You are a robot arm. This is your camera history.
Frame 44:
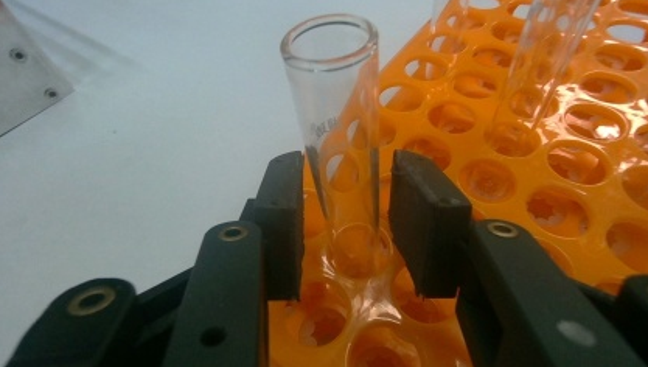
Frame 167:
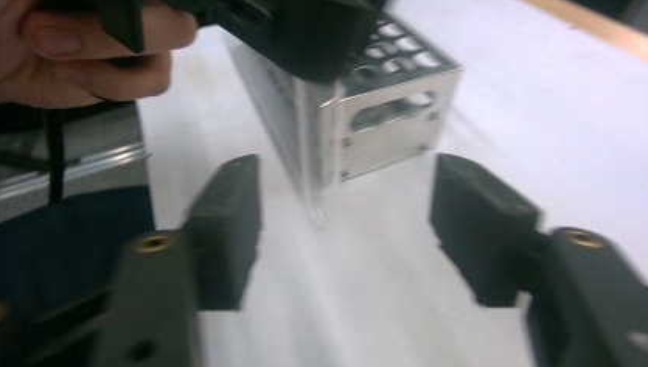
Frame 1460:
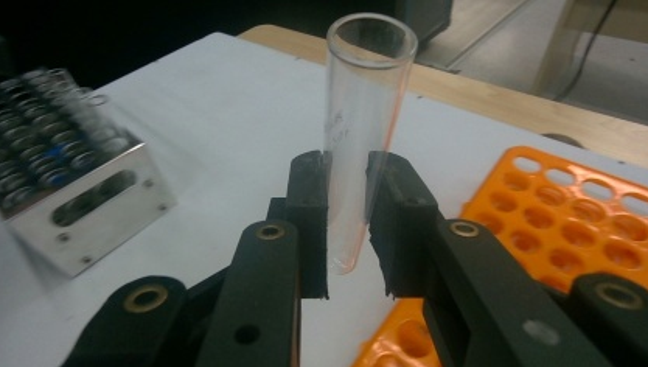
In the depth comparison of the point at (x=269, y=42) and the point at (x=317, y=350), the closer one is the point at (x=317, y=350).
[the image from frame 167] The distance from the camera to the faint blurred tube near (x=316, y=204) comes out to 24 cm.
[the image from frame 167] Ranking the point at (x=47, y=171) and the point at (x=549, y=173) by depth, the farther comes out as the point at (x=47, y=171).
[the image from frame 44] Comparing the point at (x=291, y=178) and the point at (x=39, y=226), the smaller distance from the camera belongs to the point at (x=291, y=178).
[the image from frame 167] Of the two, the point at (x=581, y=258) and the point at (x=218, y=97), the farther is the point at (x=218, y=97).
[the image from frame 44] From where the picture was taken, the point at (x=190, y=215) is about 18 cm away.
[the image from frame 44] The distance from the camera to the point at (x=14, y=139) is 23 cm.
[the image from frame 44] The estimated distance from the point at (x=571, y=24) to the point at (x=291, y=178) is 9 cm.
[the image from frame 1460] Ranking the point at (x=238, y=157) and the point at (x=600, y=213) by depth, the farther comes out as the point at (x=238, y=157).
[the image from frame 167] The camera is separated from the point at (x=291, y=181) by 26 cm.
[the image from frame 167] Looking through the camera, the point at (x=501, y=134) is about 29 cm away.
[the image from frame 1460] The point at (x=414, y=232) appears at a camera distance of 8 cm.
